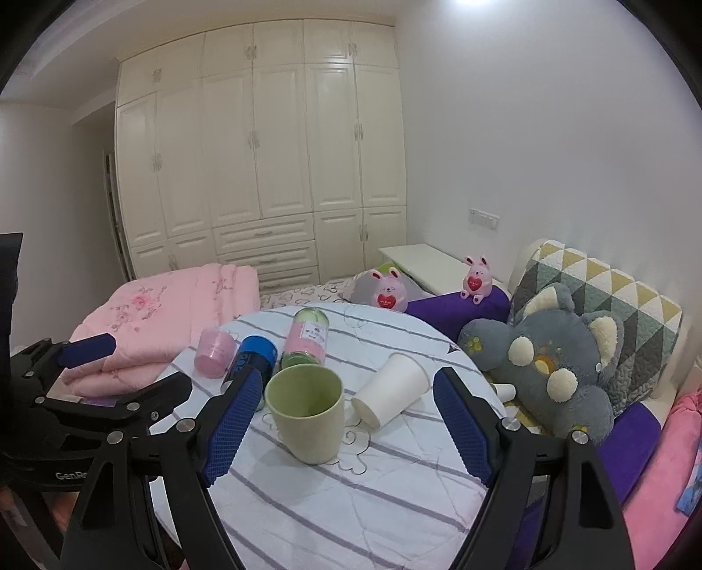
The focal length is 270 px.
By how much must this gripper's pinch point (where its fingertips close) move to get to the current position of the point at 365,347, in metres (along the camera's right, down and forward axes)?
(0.034, 0.046, 0.350)

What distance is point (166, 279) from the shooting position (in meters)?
1.331

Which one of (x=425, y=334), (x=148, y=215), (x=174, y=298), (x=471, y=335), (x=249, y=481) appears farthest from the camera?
(x=148, y=215)

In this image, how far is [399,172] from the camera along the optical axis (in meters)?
2.040

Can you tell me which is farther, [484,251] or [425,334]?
[484,251]

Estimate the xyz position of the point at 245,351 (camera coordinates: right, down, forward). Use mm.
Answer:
(-153, 77, 384)

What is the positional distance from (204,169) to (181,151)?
0.257 meters

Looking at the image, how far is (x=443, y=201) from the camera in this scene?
1641 mm

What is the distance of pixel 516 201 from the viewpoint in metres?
1.044

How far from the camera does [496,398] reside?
0.350 metres

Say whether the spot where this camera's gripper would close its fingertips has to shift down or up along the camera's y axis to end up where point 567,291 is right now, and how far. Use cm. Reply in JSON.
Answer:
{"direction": "up", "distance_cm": 6.4}

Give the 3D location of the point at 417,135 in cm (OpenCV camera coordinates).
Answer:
(54.1, -124.5, 171.8)

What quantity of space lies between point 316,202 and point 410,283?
104.5cm

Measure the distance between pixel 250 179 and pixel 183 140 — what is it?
2.167ft

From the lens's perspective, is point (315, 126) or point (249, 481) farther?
point (315, 126)

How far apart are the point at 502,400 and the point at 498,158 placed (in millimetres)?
1133

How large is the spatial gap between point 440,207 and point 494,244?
1.844 ft

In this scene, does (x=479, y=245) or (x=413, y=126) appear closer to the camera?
(x=479, y=245)

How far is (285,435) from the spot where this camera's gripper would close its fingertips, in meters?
0.165

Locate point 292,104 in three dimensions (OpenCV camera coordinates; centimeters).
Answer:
(-39.8, -146.5, 160.6)

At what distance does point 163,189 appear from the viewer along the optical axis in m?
1.597

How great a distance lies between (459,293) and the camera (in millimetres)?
943

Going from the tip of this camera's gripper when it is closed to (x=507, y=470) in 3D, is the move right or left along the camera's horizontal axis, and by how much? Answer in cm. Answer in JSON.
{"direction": "right", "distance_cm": 4.3}

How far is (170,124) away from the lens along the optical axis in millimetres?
1391

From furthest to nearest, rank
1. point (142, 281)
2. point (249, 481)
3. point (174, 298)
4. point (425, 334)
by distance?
point (142, 281) → point (174, 298) → point (425, 334) → point (249, 481)

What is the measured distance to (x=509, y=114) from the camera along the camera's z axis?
88.7 cm

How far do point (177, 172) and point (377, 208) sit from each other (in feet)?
5.363
